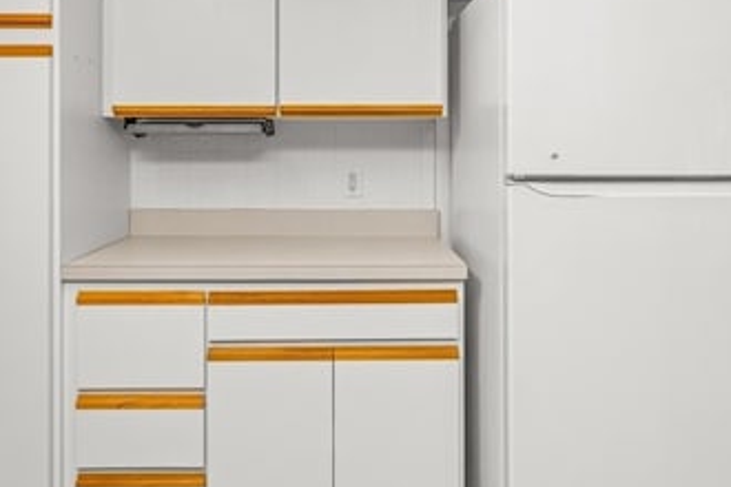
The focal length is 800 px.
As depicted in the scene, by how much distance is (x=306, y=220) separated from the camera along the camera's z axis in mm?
3008

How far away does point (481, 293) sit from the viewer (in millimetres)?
2389

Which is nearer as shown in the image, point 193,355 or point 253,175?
point 193,355

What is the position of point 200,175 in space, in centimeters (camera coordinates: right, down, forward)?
(-62, -26, 301)

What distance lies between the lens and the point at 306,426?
241cm

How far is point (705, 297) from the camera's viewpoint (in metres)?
2.03

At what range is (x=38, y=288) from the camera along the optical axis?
7.76 feet

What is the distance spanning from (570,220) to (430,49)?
3.05ft

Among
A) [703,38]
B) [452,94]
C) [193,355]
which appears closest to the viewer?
[703,38]

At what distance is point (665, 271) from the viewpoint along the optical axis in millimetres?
2025

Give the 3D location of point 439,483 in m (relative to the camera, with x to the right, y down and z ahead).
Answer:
(0.22, 0.69, 2.44)

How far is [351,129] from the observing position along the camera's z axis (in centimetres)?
298

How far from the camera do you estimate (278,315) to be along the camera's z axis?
2395mm

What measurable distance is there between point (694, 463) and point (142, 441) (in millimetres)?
1517

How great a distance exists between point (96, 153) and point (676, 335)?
73.1 inches

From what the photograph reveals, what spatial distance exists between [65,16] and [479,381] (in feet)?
5.39

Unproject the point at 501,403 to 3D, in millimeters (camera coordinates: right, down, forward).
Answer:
(357, 415, 2162)

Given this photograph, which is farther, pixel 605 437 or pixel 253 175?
pixel 253 175

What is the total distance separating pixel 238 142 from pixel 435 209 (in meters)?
0.78

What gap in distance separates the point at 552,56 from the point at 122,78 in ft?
4.83

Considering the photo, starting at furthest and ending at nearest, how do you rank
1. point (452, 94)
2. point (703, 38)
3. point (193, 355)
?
point (452, 94), point (193, 355), point (703, 38)

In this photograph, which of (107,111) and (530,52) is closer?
(530,52)

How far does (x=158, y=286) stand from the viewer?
2.39 m
